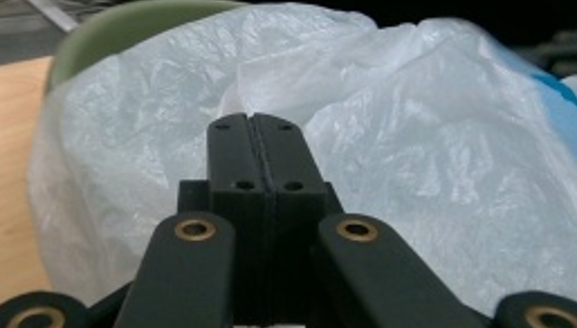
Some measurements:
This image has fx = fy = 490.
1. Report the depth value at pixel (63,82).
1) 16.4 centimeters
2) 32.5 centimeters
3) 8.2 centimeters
1
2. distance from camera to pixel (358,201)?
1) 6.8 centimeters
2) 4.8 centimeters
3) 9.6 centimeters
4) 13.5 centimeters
4
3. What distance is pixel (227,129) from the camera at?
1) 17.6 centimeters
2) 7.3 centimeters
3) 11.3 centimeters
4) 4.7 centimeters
3
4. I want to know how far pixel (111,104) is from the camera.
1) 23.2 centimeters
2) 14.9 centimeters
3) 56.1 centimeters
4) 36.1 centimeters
2
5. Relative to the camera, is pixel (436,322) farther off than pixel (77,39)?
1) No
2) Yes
1
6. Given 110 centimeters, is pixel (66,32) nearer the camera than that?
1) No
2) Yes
1
